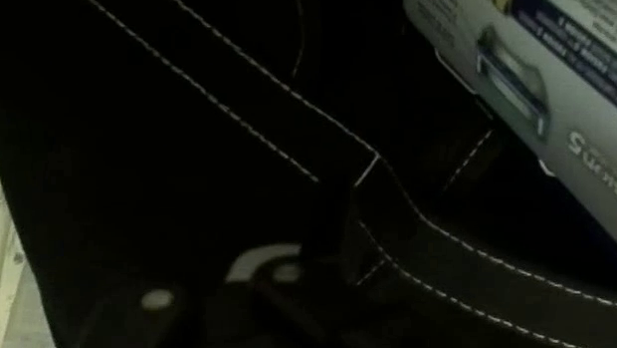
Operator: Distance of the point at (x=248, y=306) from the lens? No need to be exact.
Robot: roughly 12cm
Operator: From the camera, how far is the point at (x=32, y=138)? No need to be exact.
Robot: roughly 35cm
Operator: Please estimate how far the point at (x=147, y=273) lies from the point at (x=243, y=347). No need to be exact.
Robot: roughly 21cm
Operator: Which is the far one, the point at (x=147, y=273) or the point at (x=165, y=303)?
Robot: the point at (x=147, y=273)
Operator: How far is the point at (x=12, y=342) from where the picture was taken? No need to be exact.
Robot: roughly 37cm
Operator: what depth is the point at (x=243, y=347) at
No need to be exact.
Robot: roughly 12cm
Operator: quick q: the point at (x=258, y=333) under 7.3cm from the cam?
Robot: no
